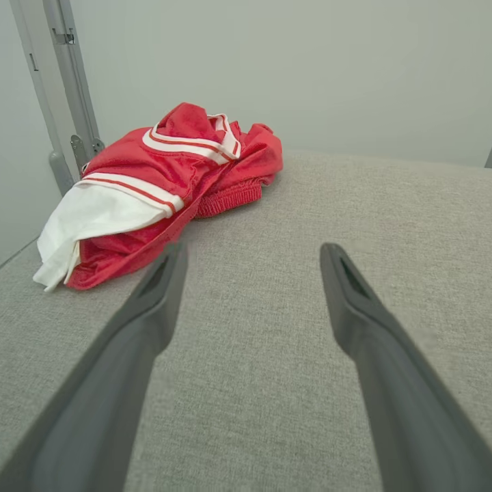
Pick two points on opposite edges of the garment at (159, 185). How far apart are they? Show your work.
True size ≈ 25.4 cm
Edge pixels: (40, 256), (262, 125)
Apparent size = √((262 − 40)² + (256 − 125)²) = 258 px
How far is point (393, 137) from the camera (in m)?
0.73
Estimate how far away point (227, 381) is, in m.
0.20
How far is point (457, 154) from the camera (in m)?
0.72
